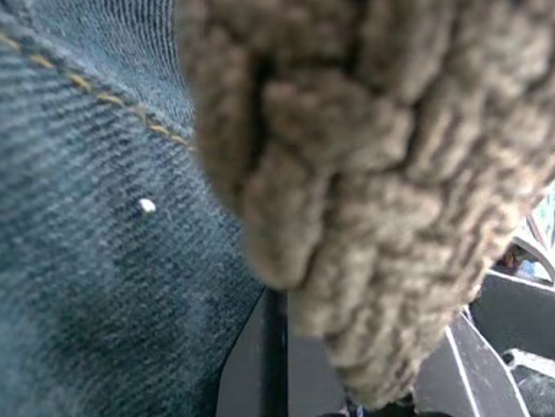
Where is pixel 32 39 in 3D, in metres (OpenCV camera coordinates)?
(-0.028, -0.019, 0.067)

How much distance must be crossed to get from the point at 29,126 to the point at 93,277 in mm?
19

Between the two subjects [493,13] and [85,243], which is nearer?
[493,13]

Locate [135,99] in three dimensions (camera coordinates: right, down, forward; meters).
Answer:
(-0.020, -0.015, 0.081)

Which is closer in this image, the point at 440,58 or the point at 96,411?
the point at 440,58

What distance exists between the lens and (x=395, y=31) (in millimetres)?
43

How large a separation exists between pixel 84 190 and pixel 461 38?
46 mm

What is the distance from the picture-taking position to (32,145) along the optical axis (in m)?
0.06

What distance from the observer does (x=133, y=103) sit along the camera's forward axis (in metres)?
0.08

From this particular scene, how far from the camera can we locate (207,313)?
8.7 cm

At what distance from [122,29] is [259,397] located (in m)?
0.06

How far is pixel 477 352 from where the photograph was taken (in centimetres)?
6.9

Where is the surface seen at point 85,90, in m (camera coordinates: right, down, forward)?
(-0.024, -0.015, 0.072)

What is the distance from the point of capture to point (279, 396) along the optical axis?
0.07 m

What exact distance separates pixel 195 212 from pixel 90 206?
0.067 ft

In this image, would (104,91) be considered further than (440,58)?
Yes

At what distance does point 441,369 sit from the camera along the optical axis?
66mm

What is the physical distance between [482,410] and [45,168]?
0.06m

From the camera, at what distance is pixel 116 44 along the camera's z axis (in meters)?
0.09

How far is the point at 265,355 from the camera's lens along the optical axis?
69 mm

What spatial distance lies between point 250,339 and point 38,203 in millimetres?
29
